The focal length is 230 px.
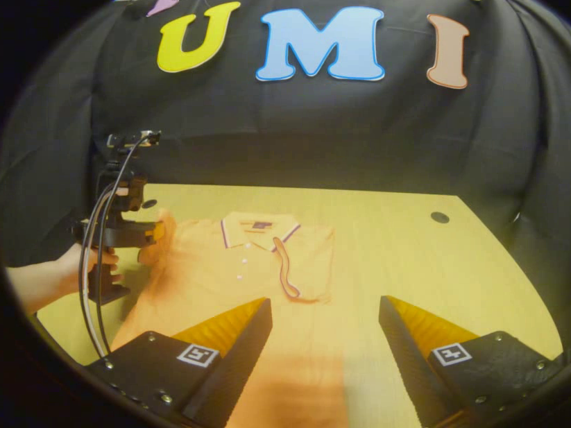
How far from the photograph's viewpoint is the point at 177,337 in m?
0.088

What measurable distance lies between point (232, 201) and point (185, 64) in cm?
53.5

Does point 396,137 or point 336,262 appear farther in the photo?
point 396,137

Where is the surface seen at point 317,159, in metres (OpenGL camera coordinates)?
(0.088, 0.178, -0.611)

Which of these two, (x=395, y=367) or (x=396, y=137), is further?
(x=396, y=137)

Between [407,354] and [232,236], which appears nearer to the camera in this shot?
[407,354]

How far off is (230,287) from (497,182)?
2.918 feet

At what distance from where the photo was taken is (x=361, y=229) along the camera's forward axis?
0.472 meters

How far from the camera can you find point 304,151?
605mm

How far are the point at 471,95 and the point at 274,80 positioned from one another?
0.590 m

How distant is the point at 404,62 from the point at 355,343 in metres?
0.718

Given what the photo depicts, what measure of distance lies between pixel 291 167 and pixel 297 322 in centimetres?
48.3

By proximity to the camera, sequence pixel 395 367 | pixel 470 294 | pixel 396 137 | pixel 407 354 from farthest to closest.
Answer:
pixel 396 137 → pixel 470 294 → pixel 395 367 → pixel 407 354

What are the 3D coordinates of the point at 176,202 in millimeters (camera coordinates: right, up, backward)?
(-334, 36, -615)

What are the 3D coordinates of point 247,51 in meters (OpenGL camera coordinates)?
(-0.140, 0.513, -0.462)

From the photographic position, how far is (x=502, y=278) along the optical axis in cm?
26.2

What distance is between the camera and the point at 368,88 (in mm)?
468

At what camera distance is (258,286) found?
35.1cm

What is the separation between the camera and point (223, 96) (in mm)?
548

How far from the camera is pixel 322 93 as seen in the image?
0.503m

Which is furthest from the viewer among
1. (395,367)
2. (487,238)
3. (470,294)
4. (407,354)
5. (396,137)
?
(396,137)

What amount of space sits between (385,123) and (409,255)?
0.406 metres

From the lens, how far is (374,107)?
49.7 centimetres
